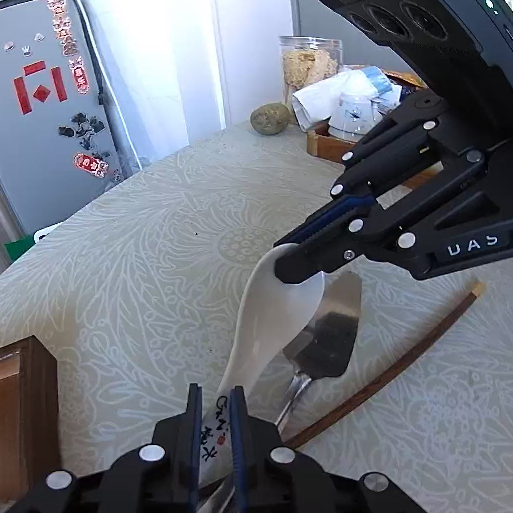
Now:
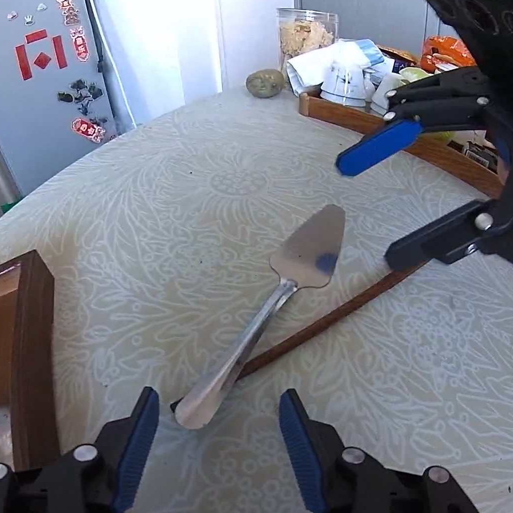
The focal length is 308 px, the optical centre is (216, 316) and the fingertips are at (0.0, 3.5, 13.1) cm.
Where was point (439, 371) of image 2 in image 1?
[454, 459]
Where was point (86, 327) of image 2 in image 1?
[93, 422]
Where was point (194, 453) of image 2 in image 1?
out of view
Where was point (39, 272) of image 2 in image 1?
[40, 358]
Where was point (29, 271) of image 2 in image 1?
[29, 359]
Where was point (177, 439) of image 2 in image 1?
out of view
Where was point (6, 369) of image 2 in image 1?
[15, 463]
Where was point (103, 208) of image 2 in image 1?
[104, 277]
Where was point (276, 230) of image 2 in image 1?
[290, 307]
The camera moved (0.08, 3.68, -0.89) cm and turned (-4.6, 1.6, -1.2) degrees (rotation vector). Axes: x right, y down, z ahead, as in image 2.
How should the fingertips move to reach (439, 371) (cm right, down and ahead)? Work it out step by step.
Match in image 1: (454, 459)
Lens distortion: too large to triangulate
Depth: about 12.5 cm
Right of the camera: about 11.4 cm
Down from the camera: about 2.8 cm
Offset = (right, down, depth) - fingertips = (11.4, 2.8, 12.5) - (0.0, 3.5, 13.1) = (11.4, -0.7, -0.6) cm
Is that point where the fingertips would close? no
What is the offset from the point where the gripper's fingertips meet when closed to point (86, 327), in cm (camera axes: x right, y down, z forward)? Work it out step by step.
Match in image 1: (93, 422)
Lens distortion: too large to triangulate
Depth: about 15.8 cm
Right of the camera: about -7.1 cm
Down from the camera: about 0.6 cm
Offset = (right, down, depth) - fingertips = (-7.1, 0.6, 15.8) - (0.0, 3.5, 13.1) = (-7.1, -2.9, 2.7) cm
Is that point where the fingertips would close? no
